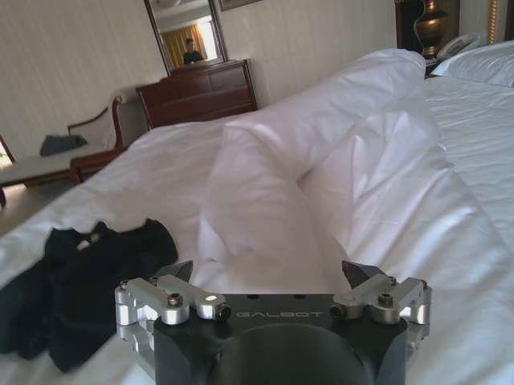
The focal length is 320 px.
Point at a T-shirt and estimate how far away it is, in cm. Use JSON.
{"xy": [81, 273], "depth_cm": 47.0}
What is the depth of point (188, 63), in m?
3.484
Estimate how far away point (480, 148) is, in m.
0.774
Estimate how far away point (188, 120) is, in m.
3.295
